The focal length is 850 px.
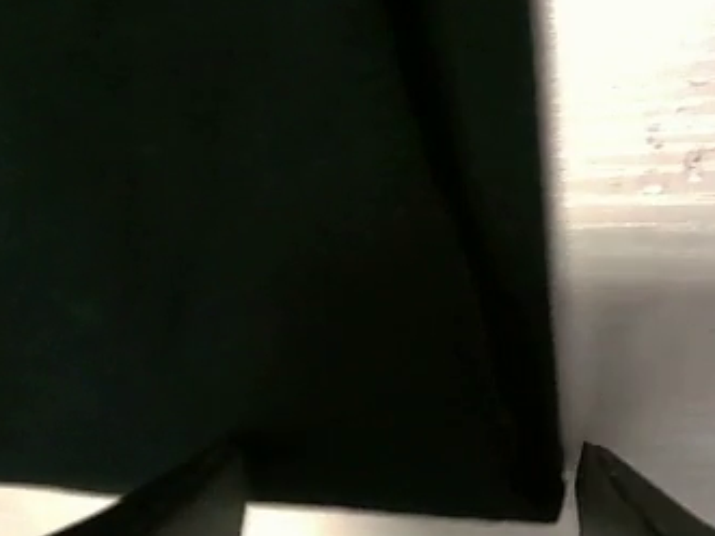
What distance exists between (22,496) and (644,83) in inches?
7.28

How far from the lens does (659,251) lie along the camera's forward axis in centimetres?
12.4

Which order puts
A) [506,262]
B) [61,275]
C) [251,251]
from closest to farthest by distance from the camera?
[506,262], [251,251], [61,275]

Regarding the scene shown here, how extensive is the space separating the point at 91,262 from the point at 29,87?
0.03 meters

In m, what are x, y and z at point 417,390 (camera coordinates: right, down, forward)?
(0.011, 0.022, 0.150)

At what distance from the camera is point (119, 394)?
0.18 meters

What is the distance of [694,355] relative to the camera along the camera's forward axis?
0.13 m

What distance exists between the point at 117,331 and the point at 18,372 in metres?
0.03

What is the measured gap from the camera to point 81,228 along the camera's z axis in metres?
0.17

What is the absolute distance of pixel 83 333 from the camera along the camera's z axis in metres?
0.18

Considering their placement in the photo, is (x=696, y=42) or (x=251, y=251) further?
(x=251, y=251)

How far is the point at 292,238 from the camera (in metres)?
0.15

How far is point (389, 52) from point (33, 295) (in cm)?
9.8

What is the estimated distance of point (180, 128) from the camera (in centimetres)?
15.6

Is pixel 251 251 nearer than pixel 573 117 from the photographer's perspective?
No

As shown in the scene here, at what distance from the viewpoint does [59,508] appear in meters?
0.22

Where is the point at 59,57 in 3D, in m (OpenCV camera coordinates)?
(-0.053, -0.037, 0.162)

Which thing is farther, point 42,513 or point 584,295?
point 42,513

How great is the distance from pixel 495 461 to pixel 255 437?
0.05 metres

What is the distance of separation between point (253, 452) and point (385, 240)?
0.189 ft

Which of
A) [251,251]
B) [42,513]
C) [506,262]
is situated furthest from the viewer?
[42,513]

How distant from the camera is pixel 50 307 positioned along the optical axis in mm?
184

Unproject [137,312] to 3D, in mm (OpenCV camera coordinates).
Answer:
(-43, 9, 173)
